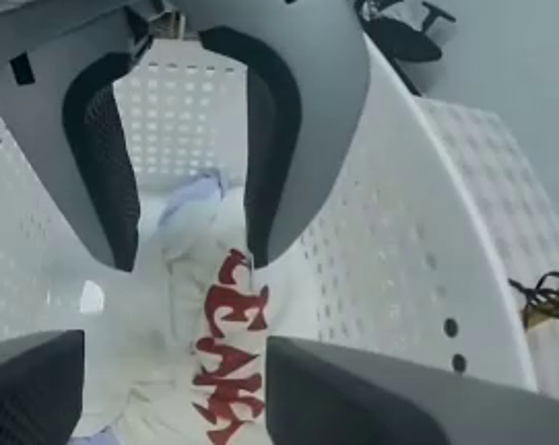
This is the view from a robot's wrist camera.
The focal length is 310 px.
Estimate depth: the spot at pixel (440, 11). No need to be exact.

1.6 metres.

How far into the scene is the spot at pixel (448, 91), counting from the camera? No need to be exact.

1.8 metres.

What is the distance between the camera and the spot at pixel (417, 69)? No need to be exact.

2.0 metres.

